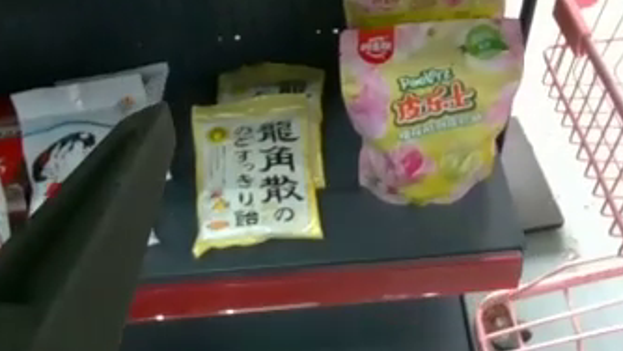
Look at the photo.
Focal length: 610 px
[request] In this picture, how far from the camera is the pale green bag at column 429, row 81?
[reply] 22.1 inches
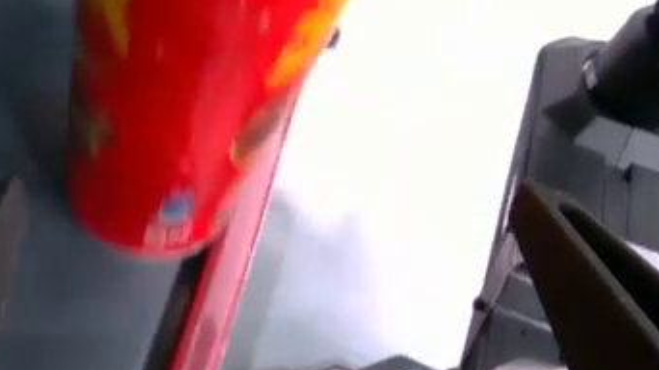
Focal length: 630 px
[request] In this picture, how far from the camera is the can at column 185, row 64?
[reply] 5.4 inches
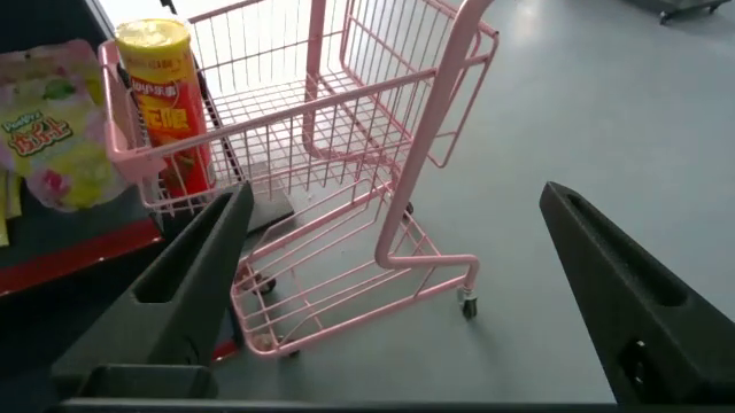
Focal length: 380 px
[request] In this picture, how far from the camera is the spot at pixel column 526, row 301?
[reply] 42.3 inches
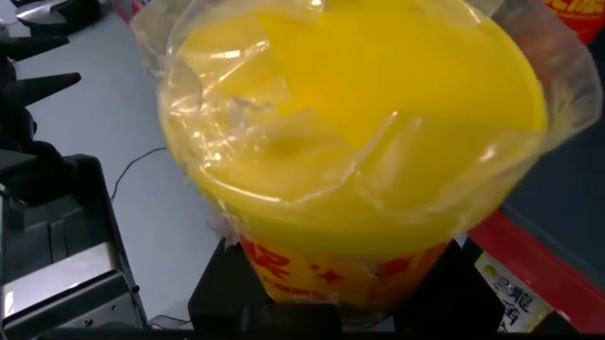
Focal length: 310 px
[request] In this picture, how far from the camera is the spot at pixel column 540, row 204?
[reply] 11.5 inches
